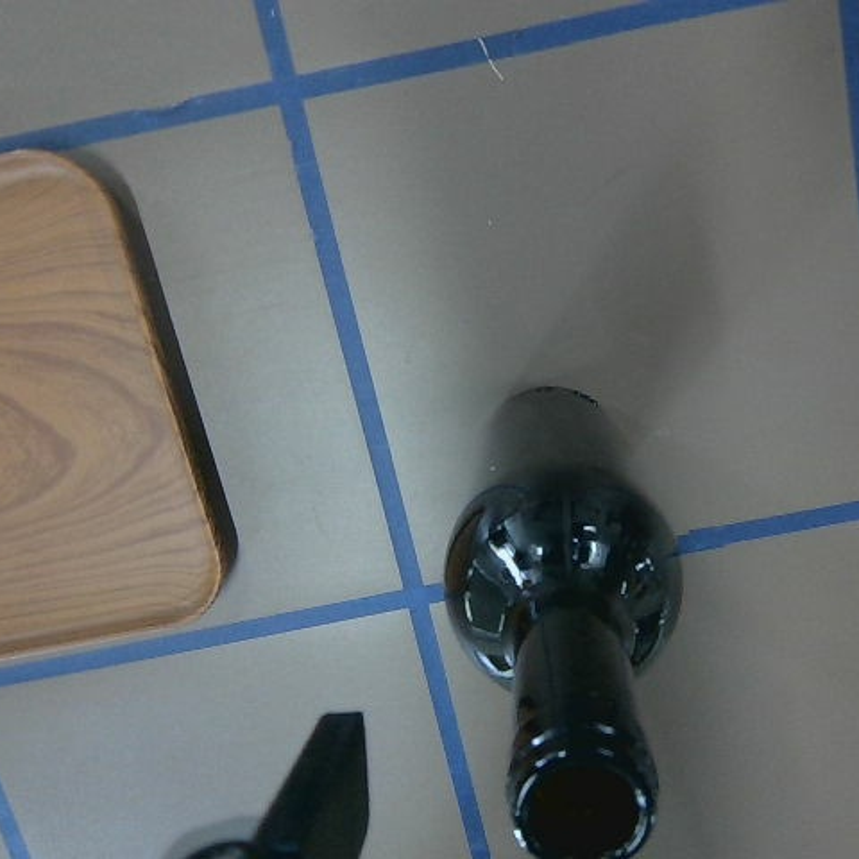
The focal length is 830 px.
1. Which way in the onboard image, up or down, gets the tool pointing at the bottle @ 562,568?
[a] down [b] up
[b] up
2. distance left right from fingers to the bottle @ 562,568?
Left 0.9 centimetres.
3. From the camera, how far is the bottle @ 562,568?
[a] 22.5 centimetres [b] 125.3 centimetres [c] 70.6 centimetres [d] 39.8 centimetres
[a] 22.5 centimetres
